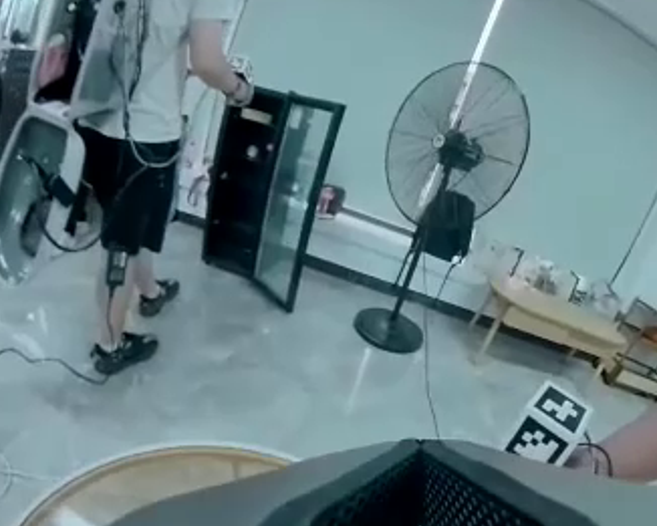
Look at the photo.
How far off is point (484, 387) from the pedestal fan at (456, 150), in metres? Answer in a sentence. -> They're about 1.17 meters apart.
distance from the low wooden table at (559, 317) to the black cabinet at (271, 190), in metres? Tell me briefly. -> approx 1.66 meters
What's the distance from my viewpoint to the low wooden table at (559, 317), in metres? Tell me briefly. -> Approximately 1.28 meters.
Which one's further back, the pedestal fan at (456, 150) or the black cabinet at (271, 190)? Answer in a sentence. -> The black cabinet is deeper.
